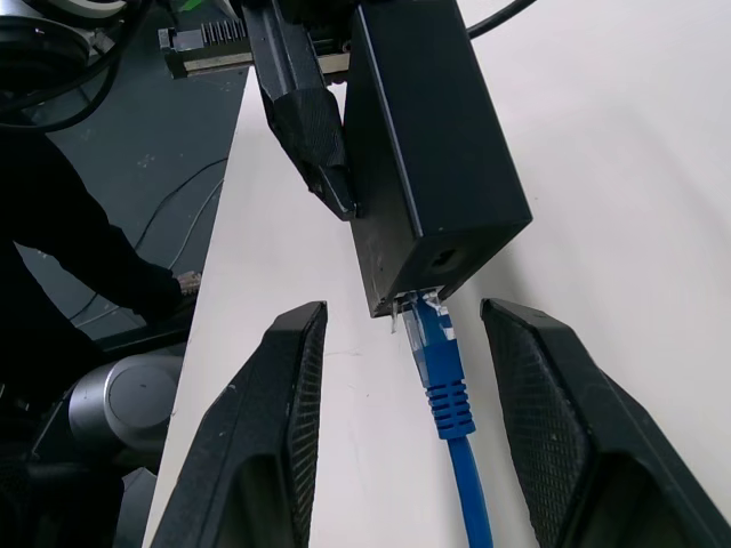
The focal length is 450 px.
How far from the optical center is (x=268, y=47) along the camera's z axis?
11.6 cm

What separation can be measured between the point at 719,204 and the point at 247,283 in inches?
9.70

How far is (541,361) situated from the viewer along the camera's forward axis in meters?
0.07

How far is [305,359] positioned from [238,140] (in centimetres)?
30.3

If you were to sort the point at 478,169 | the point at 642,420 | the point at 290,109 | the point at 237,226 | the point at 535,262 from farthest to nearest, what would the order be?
1. the point at 237,226
2. the point at 535,262
3. the point at 290,109
4. the point at 478,169
5. the point at 642,420

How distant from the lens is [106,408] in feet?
1.24

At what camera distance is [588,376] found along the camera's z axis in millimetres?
67

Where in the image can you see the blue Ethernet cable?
(444,377)

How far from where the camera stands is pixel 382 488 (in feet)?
0.58

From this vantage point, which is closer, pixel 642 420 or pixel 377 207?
pixel 642 420

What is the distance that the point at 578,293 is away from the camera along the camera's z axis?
0.21m

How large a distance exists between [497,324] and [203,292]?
213 mm

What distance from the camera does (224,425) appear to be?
6.3cm

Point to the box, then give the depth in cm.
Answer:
[427,148], 8.5 cm

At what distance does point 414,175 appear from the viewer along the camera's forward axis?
8.3 cm

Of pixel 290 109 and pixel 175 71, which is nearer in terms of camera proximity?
pixel 290 109

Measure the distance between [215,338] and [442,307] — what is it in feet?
0.56

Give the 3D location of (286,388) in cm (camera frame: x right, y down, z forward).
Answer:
(-1.1, 1.7, 6.7)

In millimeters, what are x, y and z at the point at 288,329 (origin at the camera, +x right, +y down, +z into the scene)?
(-13, 10, 81)
